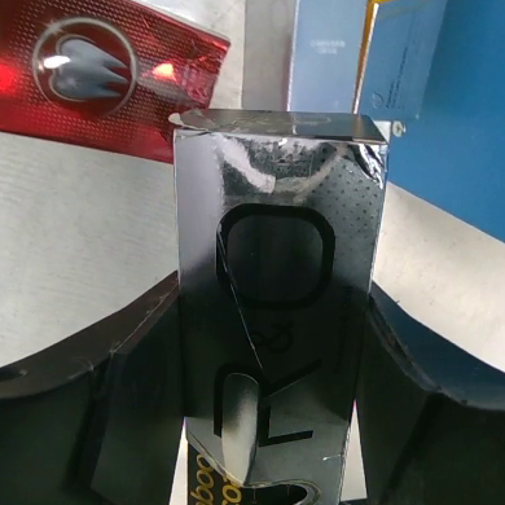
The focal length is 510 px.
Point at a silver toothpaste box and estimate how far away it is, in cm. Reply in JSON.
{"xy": [280, 189], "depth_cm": 10.4}
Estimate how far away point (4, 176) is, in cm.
21.0
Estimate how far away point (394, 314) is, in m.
0.108
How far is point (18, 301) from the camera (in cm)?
23.6
